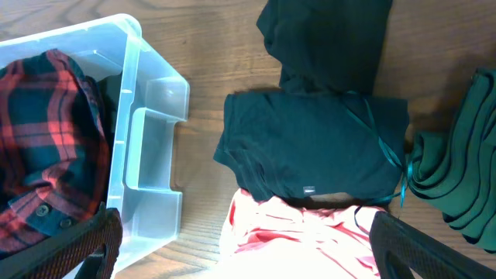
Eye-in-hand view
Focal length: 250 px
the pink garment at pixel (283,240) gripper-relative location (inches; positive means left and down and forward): [-1.5, 5.3, 4.8]
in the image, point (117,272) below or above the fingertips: below
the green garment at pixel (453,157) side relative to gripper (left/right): right
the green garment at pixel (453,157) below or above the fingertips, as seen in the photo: above
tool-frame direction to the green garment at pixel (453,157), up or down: down
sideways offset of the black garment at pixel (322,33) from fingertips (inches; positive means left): -3.1
